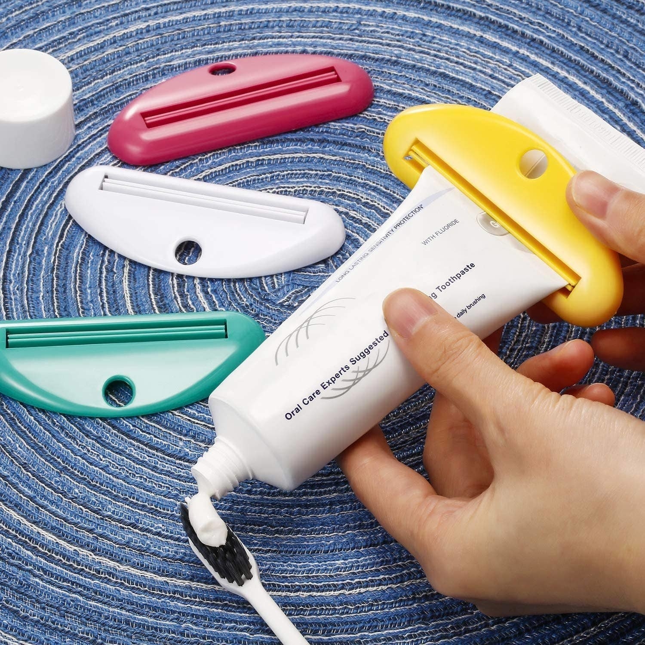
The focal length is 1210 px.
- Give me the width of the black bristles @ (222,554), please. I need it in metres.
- 0.012 m
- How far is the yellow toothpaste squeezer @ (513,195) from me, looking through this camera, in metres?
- 0.366 m
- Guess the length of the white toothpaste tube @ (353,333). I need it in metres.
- 0.162 m
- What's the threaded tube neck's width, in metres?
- 0.017 m
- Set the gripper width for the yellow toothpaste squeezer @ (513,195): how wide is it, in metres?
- 0.028 m
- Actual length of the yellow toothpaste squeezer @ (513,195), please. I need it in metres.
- 0.085 m
